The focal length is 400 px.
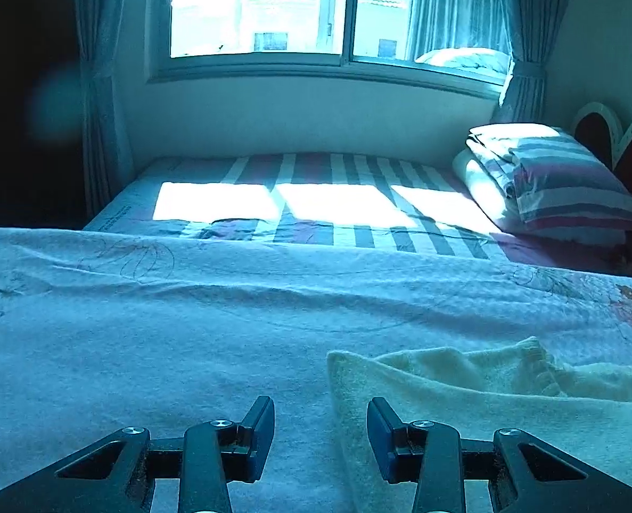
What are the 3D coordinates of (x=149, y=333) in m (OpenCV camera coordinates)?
(-0.107, 0.047, 0.237)

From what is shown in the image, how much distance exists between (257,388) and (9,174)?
2.366 meters

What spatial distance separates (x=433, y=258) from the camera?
348mm

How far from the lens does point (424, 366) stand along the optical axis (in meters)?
0.213

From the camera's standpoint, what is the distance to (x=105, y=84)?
149.1 cm

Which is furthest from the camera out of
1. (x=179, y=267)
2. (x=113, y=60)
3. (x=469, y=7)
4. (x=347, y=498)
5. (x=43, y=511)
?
(x=469, y=7)

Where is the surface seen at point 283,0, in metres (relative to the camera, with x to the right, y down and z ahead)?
(-0.154, -1.214, 1.587)

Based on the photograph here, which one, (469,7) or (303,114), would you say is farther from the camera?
(469,7)

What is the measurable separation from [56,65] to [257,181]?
128.0 centimetres

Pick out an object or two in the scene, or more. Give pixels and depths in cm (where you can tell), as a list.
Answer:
- window [338, 1]
- cream knitted garment [524, 422]
- flowered bedspread [109, 347]: 22.3 cm
- striped folded quilt [556, 177]: 106.5 cm

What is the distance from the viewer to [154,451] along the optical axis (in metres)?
0.084

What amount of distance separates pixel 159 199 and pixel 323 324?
3.765 ft

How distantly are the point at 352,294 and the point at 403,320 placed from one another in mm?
42

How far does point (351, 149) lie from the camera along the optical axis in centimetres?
178.5

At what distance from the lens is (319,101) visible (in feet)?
5.557

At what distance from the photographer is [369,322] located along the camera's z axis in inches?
10.17

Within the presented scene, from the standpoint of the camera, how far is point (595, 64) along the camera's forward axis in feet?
4.583

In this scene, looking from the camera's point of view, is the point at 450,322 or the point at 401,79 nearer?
the point at 450,322
